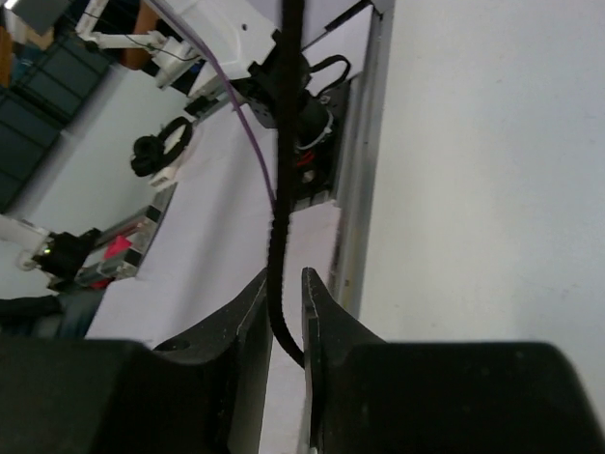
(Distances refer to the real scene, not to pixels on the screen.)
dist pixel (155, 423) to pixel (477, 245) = 0.30 meters
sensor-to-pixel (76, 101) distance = 2.23 meters
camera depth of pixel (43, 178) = 2.07 meters
